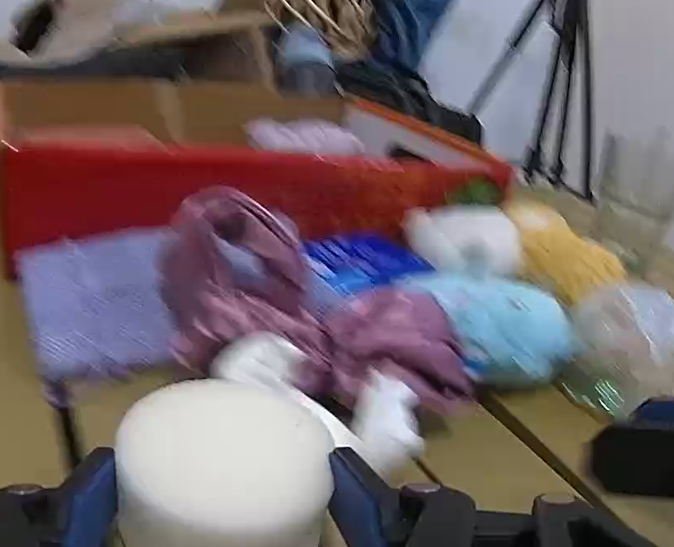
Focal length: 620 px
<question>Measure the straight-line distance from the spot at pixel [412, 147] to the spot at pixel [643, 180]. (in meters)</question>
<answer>0.202</answer>
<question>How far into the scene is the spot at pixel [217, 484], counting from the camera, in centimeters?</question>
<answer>13.2</answer>
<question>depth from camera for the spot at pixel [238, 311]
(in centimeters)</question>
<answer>20.6</answer>
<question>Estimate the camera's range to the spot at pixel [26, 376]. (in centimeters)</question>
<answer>21.2</answer>
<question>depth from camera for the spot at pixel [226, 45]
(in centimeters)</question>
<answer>68.3</answer>
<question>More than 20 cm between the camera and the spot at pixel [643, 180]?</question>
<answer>yes</answer>
